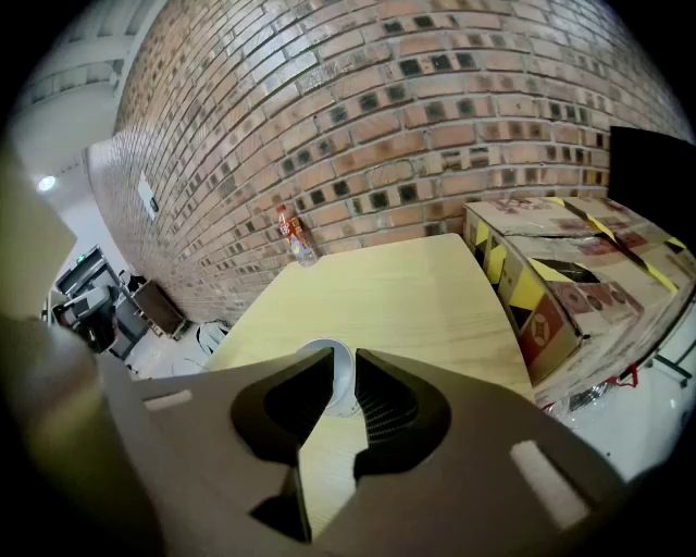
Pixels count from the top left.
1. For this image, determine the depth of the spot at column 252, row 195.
19.2 in.
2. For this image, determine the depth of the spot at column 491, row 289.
8.7 in.
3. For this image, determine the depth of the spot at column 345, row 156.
14.2 in.
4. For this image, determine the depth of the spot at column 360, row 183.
15.6 in.
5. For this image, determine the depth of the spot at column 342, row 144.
13.5 in.
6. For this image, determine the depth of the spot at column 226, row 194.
19.9 in.
